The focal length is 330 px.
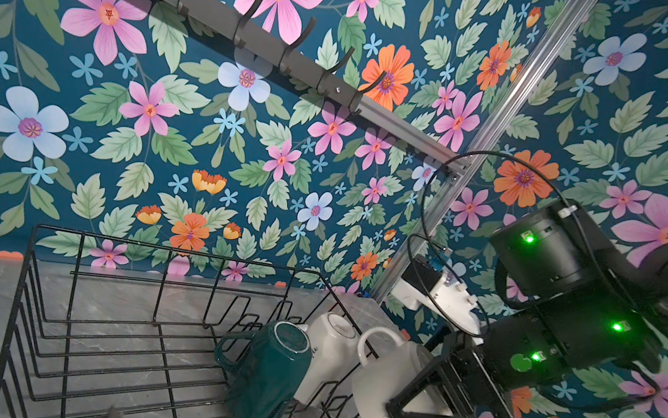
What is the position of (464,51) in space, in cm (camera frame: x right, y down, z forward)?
(24.2, -27.9, 72.5)

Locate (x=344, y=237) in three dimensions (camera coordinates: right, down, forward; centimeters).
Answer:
(1.9, 6.9, 81.5)

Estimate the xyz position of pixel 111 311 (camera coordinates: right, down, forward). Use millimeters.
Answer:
(-323, 139, 423)

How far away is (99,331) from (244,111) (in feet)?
1.227

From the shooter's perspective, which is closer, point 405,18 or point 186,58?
point 186,58

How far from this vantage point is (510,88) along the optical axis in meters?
0.852

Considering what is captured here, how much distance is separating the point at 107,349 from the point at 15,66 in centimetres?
33.9

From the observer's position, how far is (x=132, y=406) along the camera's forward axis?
0.334 m

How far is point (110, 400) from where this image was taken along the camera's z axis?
32.5 centimetres

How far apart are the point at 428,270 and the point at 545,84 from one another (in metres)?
0.679

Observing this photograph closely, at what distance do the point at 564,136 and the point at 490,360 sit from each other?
634 mm

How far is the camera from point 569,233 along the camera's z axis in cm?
30.2

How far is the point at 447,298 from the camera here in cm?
34.0

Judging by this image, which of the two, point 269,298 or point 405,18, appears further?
point 269,298

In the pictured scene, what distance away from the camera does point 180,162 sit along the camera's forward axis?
20.15 inches

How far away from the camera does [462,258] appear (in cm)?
86.9

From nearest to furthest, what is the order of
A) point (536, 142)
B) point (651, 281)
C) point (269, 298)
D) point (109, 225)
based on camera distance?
point (651, 281) < point (109, 225) < point (269, 298) < point (536, 142)

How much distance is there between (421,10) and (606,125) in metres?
0.425

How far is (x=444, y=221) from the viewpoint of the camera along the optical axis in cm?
92.2

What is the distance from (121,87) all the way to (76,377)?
35.0cm

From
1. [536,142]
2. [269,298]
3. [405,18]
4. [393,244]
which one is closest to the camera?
[405,18]

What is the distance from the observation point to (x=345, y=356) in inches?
17.39

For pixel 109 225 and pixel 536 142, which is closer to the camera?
pixel 109 225
